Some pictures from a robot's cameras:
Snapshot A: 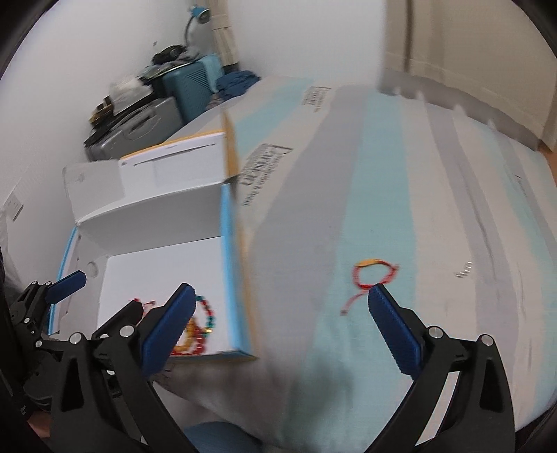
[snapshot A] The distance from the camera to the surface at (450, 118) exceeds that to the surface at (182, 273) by 36.9 centimeters.
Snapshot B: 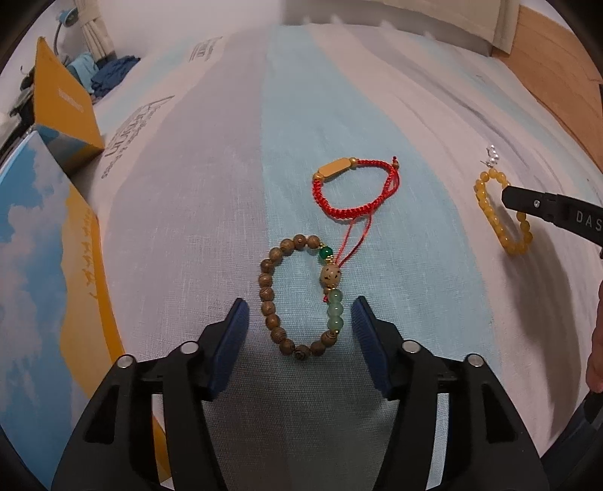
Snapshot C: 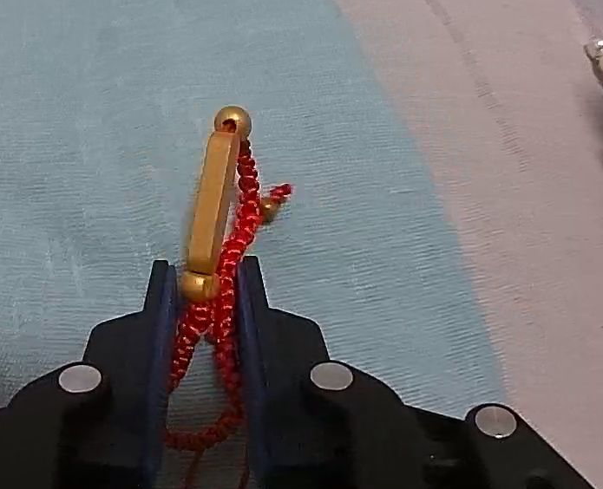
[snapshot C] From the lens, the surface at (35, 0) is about 16.0 centimeters away.
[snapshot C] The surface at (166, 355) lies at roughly 9.1 centimeters from the camera.
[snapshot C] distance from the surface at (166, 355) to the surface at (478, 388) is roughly 8.8 centimeters
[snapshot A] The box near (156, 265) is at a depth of 35.5 centimeters.
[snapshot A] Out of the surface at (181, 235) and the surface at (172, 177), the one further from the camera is the surface at (172, 177).
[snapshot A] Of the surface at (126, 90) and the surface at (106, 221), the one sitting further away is the surface at (126, 90).
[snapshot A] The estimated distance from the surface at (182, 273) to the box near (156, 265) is 6.7 centimeters.
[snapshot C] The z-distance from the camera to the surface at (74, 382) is 7.5 centimeters.
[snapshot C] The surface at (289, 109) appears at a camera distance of 16.1 centimeters.
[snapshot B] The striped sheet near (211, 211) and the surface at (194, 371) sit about 11.8 centimeters from each other.
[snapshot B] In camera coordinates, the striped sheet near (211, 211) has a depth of 15.7 centimeters.
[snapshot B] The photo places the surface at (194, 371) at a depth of 6.5 centimeters.
